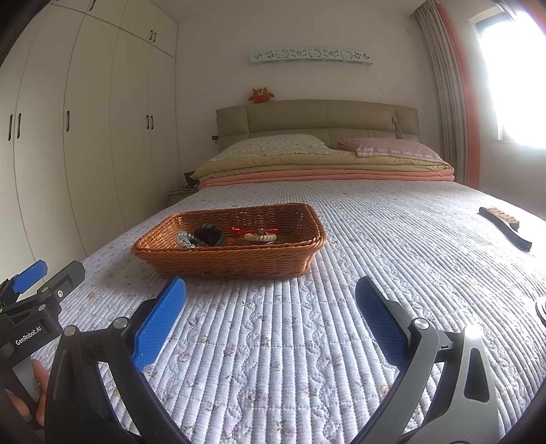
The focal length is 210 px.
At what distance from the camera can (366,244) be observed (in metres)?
0.358

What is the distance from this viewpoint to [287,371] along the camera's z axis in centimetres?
14.7

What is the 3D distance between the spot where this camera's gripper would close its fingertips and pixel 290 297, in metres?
0.129

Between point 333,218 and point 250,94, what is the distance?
1.706 metres

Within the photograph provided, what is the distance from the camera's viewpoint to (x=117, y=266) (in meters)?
0.327

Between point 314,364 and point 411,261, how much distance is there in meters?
0.237

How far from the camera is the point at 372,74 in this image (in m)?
1.488

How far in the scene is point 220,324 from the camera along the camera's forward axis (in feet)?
0.675

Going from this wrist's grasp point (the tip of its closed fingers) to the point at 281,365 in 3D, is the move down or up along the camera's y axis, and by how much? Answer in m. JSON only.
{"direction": "down", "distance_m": 0.089}

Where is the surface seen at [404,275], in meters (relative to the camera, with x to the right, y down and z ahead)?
(0.190, 0.076, 0.251)

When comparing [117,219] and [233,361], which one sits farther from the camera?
[117,219]

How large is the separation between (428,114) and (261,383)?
2479 millimetres

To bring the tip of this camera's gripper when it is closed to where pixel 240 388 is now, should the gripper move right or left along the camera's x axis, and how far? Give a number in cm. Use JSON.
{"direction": "left", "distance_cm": 2.7}

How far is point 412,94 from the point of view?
4.864 feet

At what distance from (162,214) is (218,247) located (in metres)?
0.544

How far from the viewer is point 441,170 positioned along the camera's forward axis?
3.489ft

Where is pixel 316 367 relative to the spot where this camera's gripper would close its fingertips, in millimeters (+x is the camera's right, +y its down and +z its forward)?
(37, 88, 18)

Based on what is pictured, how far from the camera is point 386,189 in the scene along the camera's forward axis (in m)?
0.839

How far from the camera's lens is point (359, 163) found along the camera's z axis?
3.662 ft

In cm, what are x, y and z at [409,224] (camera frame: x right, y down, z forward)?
(33.1, 0.5, 43.0)

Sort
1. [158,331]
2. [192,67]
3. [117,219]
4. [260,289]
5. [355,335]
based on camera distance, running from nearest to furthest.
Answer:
[158,331] → [355,335] → [260,289] → [117,219] → [192,67]

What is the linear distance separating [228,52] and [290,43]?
617 millimetres

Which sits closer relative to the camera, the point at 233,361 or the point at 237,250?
the point at 233,361

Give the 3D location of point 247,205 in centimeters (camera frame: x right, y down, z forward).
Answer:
(-7.9, -5.5, 69.3)

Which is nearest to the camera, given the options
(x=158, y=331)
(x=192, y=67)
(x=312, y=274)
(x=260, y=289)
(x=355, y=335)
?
(x=158, y=331)

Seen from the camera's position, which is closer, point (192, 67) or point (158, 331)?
point (158, 331)

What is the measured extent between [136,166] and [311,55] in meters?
1.782
